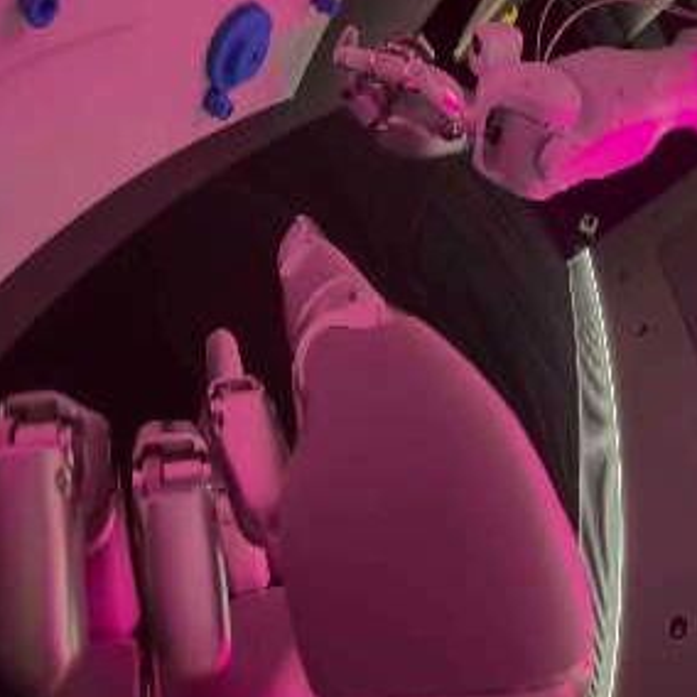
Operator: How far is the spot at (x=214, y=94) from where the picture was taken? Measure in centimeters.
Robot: It's about 23.0 cm away.
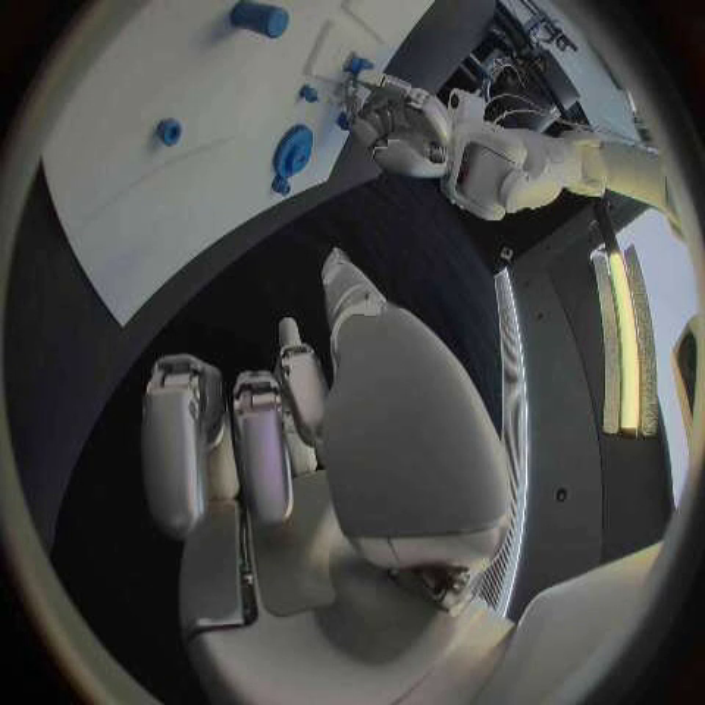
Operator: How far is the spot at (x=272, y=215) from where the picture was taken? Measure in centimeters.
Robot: It's about 30.0 cm away.
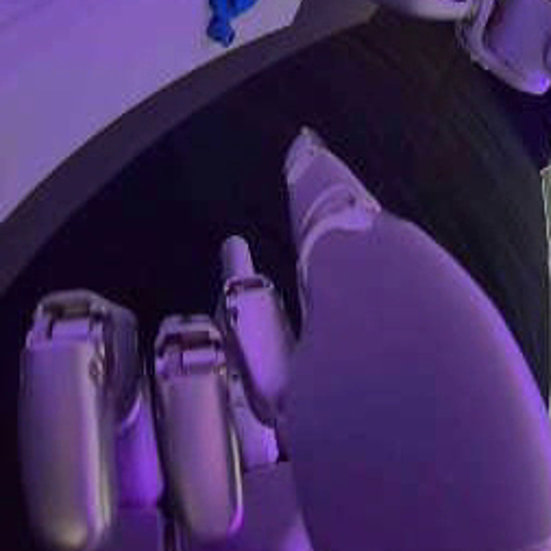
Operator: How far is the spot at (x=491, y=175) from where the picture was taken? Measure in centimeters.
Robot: It's about 133.6 cm away.
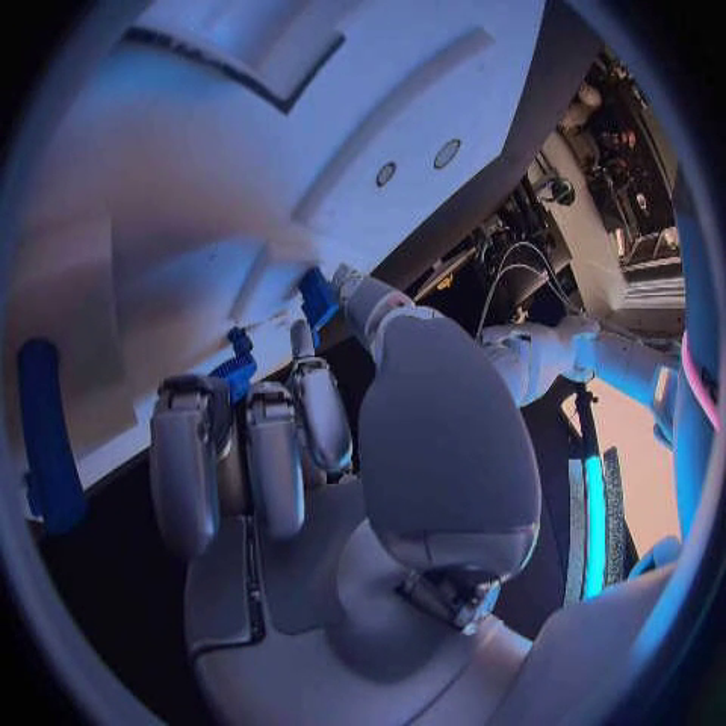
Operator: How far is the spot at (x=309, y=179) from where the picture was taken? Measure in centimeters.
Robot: It's about 7.0 cm away.
